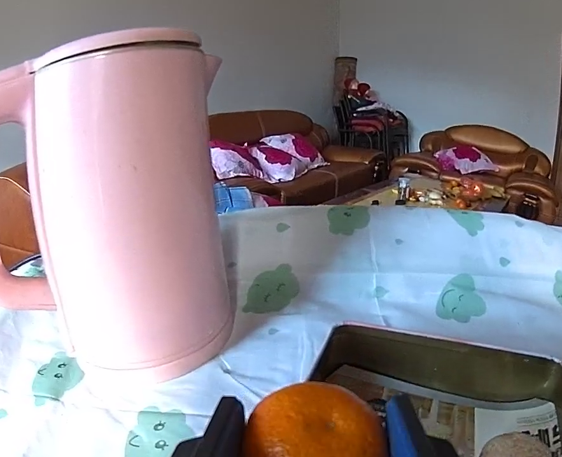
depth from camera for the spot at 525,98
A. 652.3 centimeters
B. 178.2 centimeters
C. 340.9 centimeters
C. 340.9 centimeters
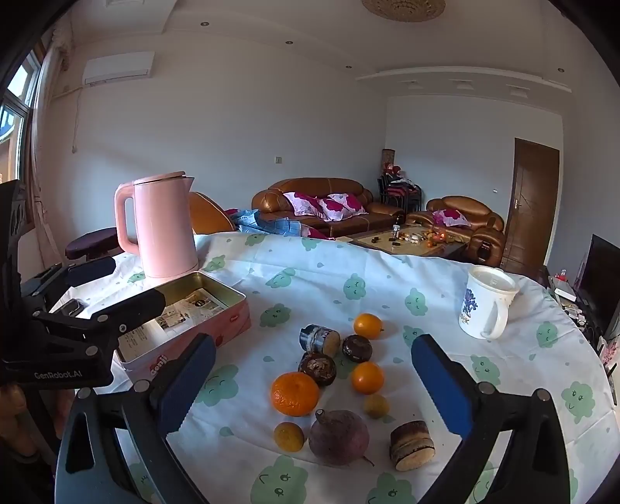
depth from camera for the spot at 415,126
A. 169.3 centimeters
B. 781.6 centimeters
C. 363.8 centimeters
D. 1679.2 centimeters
C. 363.8 centimeters
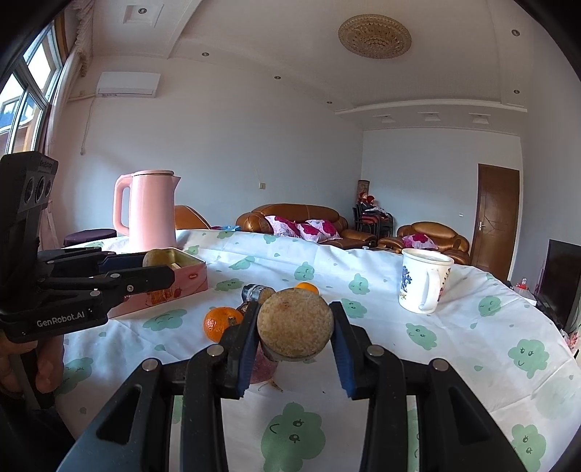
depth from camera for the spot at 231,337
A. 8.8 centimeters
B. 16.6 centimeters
A. 8.8 centimeters
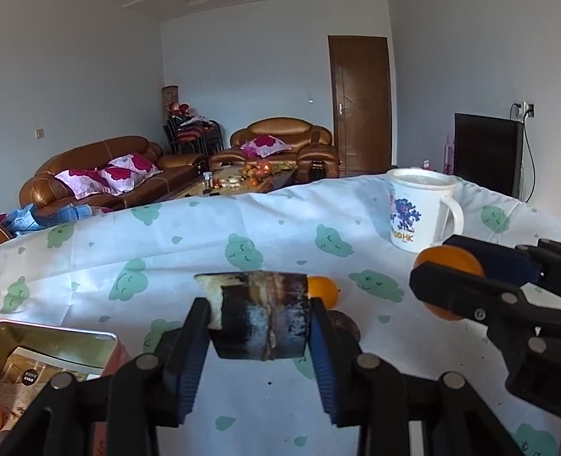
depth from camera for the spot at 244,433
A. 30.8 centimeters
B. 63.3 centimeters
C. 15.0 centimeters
C. 15.0 centimeters
